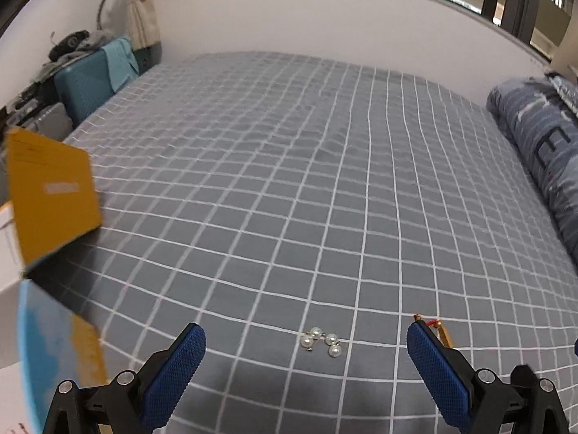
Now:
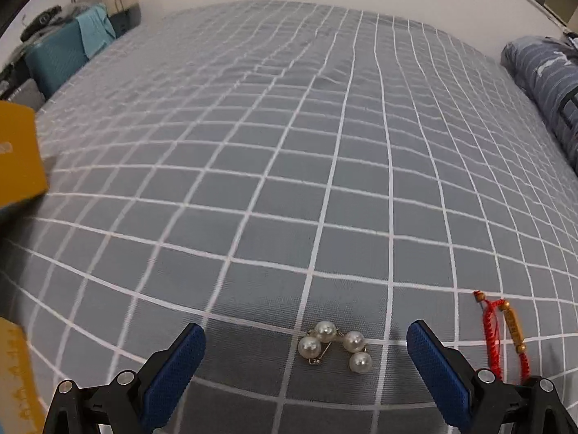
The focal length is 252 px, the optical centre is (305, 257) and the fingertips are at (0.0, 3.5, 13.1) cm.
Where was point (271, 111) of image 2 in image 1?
[284, 183]
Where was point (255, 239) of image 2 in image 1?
[274, 280]
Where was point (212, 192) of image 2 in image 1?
[246, 247]
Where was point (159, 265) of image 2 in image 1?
[214, 293]
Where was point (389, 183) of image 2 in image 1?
[362, 244]
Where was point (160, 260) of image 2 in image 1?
[215, 290]
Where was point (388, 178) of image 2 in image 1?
[362, 240]
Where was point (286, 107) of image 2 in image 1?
[294, 180]
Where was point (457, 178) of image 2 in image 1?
[417, 234]
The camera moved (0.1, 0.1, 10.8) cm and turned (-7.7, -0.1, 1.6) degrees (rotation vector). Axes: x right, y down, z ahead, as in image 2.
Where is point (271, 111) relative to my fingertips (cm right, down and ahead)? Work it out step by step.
In image 1: (284, 183)
Lens distortion: too large to triangulate
Estimated depth ≈ 23.5 cm
Right of the camera ≈ -3.6 cm
Down from the camera ≈ -15.6 cm
Offset = (right, down, depth) - fingertips = (-3.6, -15.6, 23.5) - (0.0, 3.5, 13.1) = (-3.6, -19.1, 10.4) cm
Between the fingers? no
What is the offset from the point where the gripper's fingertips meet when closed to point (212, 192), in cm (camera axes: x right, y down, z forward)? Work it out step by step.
In image 1: (246, 247)
Lens distortion: too large to triangulate
Estimated depth ≈ 17.1 cm
Right of the camera ≈ -6.8 cm
Down from the camera ≈ -4.8 cm
Offset = (right, down, depth) - fingertips = (-6.8, -4.8, 17.1) - (0.0, 3.5, 13.1) = (-6.8, -8.3, 4.0) cm
Between the fingers? no
